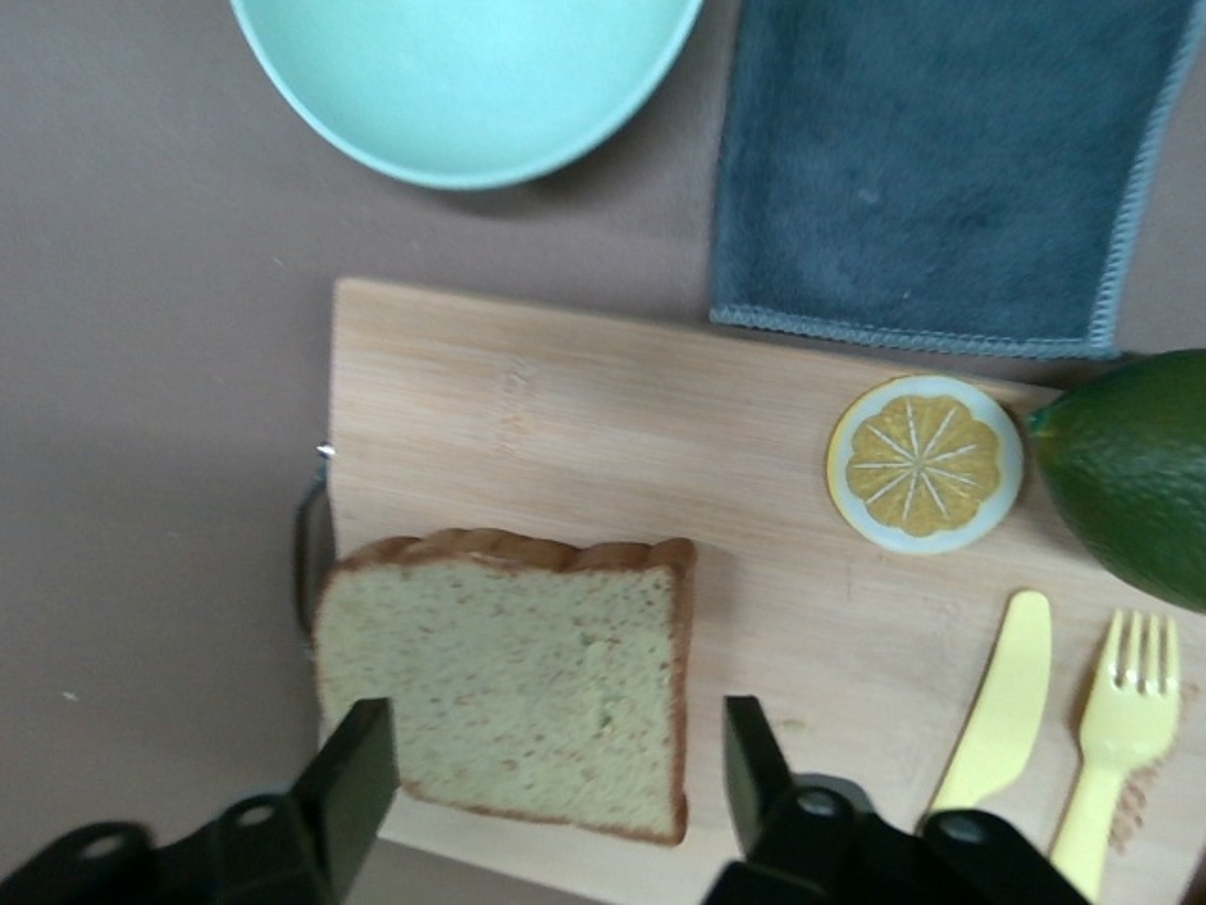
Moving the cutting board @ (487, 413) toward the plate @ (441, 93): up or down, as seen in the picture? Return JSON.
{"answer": "up"}

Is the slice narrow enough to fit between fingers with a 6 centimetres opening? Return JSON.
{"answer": false}

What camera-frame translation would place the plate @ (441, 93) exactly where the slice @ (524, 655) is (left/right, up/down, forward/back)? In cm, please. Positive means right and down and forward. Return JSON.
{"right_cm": 2.2, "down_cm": 18.3, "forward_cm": 3.7}

